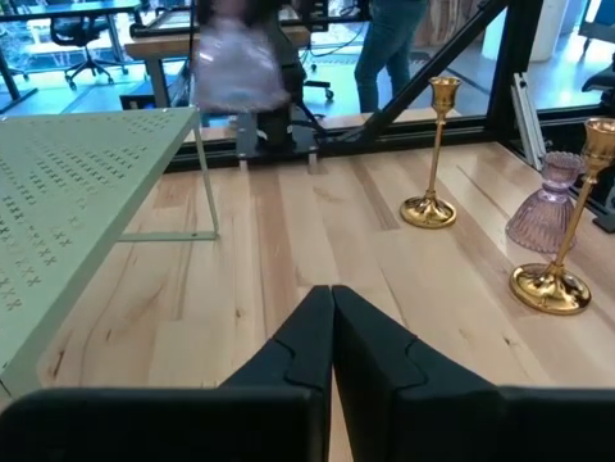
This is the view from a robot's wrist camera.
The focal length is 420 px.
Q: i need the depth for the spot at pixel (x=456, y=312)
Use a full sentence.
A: From the viewpoint of this photo, the spot at pixel (x=456, y=312) is 38.3 cm away.
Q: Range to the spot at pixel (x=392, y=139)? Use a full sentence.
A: The spot at pixel (x=392, y=139) is at a depth of 68.4 cm.
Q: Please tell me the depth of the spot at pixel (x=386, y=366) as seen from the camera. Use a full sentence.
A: Measured from the camera, the spot at pixel (x=386, y=366) is 6.5 cm away.
